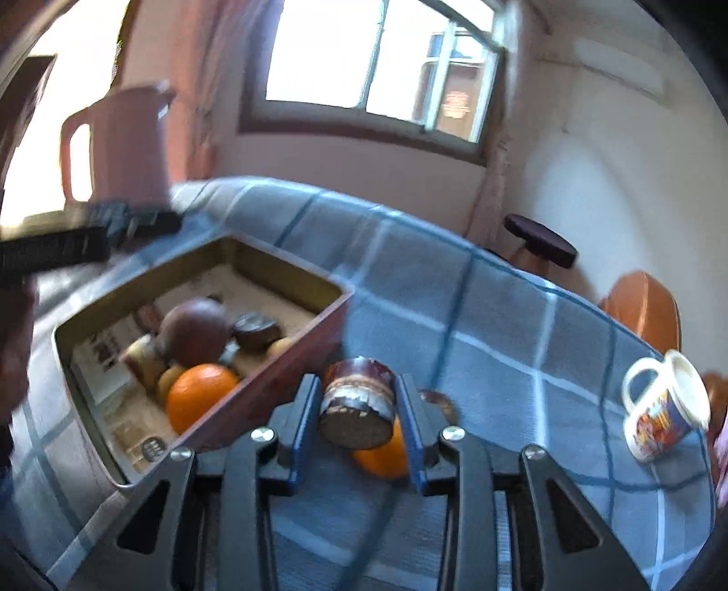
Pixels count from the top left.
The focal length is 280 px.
the spot at pixel (x=505, y=238) vs the spot at pixel (x=521, y=364) farther ... spot at pixel (x=505, y=238)
the spot at pixel (x=184, y=243) distance to camera (centimeters) ... 29.4
point-to-point distance the spot at pixel (x=159, y=114)–the spot at pixel (x=505, y=238) (centimeters) ... 251.8
the spot at pixel (x=531, y=339) to the spot at pixel (x=184, y=243) dist (centimeters) ... 41.5
